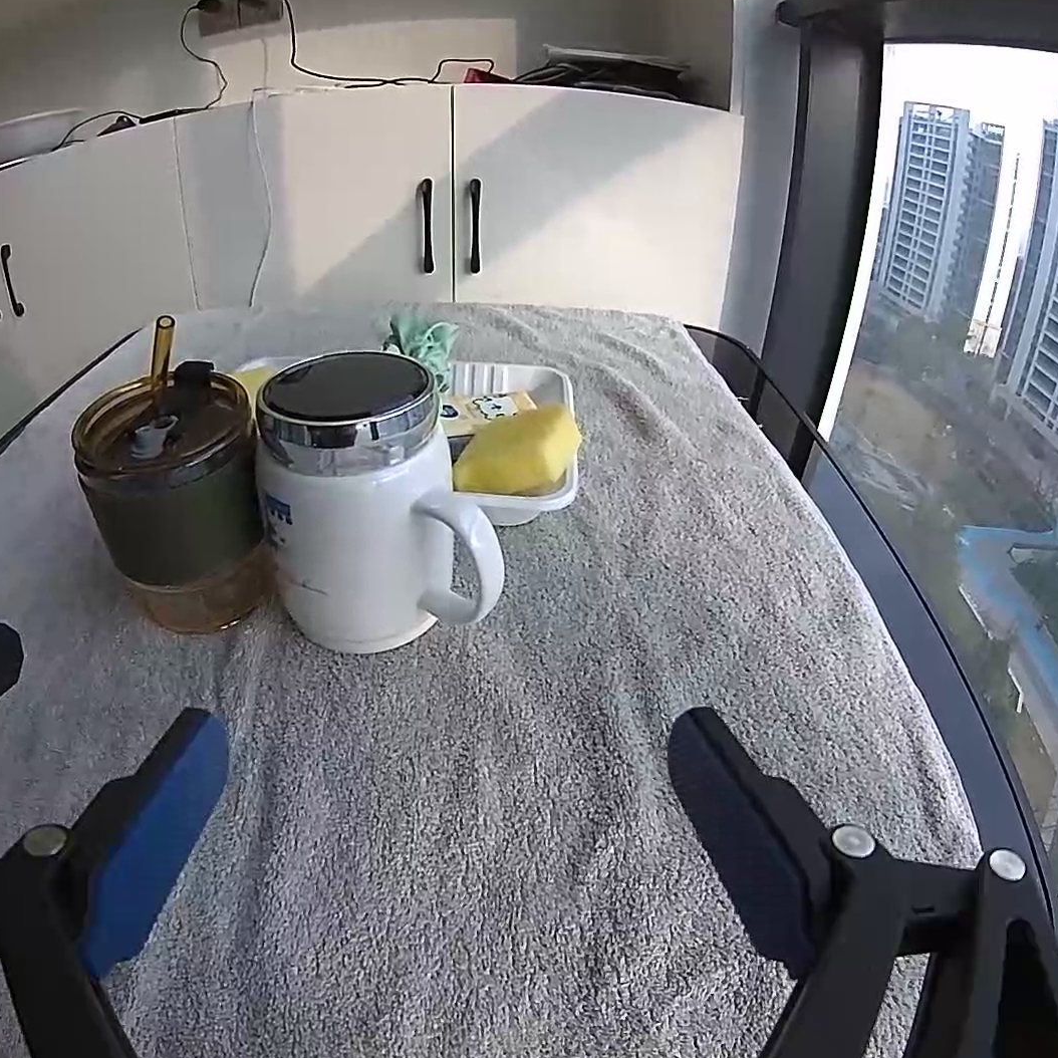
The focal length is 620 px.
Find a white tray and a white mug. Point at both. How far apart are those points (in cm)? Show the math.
White tray: at (469, 377), depth ≈ 47.9 cm
White mug: at (362, 514), depth ≈ 23.7 cm
Gap in the image plane ≈ 13.3 cm
Depth gap = 47.9 − 23.7 = 24.2 cm
Straight-line distance = √(gap in the image plane² + depth gap²) = √(13.3² + 24.2²) = 27.6 cm
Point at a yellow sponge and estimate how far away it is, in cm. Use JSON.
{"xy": [519, 455], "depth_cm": 34.7}
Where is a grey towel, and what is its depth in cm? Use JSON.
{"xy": [446, 917], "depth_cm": 18.8}
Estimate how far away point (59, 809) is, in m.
0.210
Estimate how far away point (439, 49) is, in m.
0.852
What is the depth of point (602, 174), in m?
0.661
